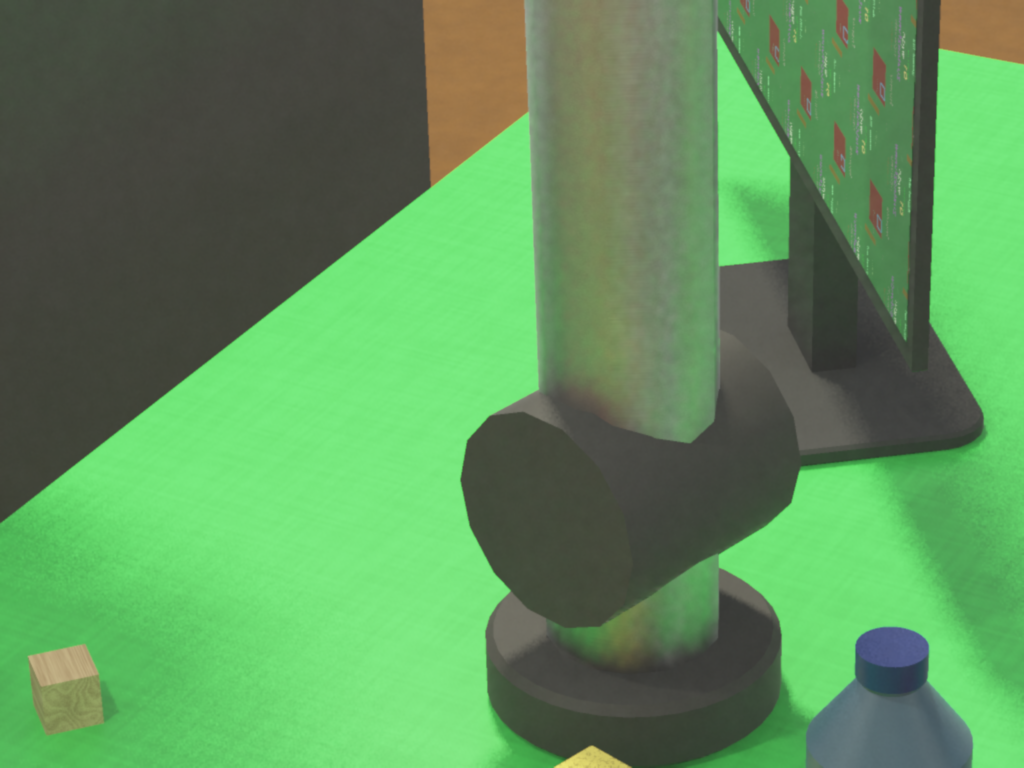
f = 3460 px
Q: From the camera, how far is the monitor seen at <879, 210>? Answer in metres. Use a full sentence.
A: From the viewpoint of this photo, the monitor seen at <879, 210> is 1.66 meters away.
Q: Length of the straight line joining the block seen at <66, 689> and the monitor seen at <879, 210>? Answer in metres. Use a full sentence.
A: The estimated distance from the monitor seen at <879, 210> to the block seen at <66, 689> is 0.45 meters.
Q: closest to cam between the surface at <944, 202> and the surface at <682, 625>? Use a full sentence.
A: Weighing the surface at <944, 202> against the surface at <682, 625> for camera distance, the nearer is the surface at <682, 625>.
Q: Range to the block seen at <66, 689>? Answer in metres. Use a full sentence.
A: The block seen at <66, 689> lies at roughly 1.61 meters from the camera.
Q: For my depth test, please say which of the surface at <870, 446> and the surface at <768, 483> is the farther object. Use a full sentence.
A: Comparing the surface at <870, 446> with the surface at <768, 483>, the object at greater depth is the surface at <870, 446>.
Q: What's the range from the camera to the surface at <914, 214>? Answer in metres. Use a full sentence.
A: From where the picture was taken, the surface at <914, 214> is about 1.60 meters away.
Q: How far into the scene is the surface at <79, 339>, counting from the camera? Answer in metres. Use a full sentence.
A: The camera is separated from the surface at <79, 339> by 2.20 meters.
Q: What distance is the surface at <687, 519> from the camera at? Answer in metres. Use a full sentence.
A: The distance between the lens and the surface at <687, 519> is 1.54 meters.
